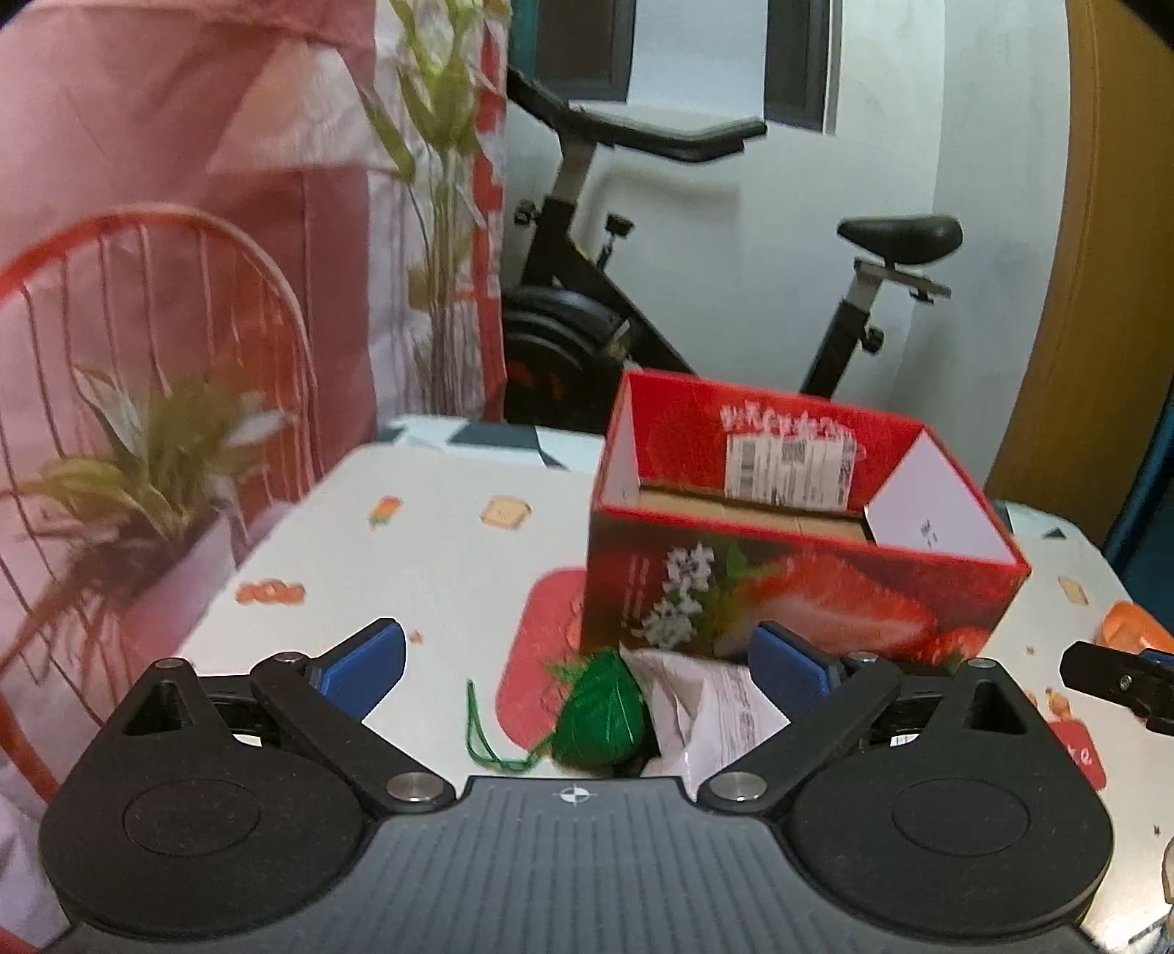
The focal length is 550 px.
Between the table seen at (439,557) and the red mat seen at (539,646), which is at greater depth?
The table.
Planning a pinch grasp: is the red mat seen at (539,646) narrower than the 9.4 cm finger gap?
Yes.
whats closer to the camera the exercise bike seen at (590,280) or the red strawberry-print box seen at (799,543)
The red strawberry-print box.
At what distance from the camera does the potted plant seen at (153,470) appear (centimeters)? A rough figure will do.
Around 30 cm.
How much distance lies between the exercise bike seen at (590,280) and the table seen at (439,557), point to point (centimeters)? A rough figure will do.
Around 71 cm.
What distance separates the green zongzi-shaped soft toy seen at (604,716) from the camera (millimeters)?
Around 285 mm.
